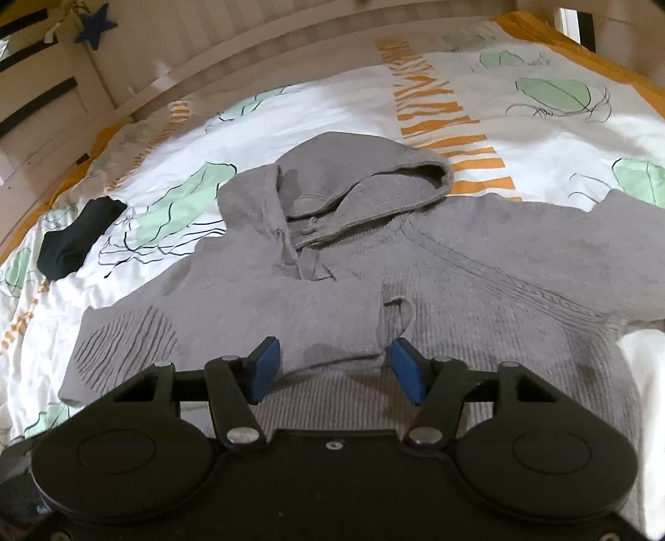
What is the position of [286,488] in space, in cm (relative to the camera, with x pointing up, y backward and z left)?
(-3.7, -4.3, 0.9)

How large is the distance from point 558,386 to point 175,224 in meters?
0.477

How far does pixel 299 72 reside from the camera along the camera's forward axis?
2.562 ft

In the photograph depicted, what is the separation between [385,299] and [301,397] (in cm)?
7.9

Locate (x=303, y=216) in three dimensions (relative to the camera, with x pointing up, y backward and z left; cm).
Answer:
(5.2, -28.1, 3.1)

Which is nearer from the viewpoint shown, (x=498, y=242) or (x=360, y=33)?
(x=498, y=242)

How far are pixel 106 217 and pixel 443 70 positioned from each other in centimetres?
78.4

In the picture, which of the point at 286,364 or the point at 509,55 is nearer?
the point at 286,364

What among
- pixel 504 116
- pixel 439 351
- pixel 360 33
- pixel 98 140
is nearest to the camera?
pixel 439 351

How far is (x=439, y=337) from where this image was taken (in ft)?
0.535

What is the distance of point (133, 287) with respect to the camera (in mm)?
330

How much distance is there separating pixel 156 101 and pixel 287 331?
1.396 metres

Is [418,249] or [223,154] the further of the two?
[223,154]

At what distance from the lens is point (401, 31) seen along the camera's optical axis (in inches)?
31.04

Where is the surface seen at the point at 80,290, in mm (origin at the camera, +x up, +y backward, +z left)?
(-29, -384, 428)

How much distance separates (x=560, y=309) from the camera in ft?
0.454

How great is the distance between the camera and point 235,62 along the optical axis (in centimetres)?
95.3

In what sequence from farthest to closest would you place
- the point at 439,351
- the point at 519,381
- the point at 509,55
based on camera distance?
1. the point at 509,55
2. the point at 439,351
3. the point at 519,381

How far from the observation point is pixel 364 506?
39 mm

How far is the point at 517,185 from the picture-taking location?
235 millimetres

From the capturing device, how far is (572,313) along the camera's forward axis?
0.437 ft

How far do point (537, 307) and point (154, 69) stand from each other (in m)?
1.506

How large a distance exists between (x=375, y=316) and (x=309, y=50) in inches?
42.41
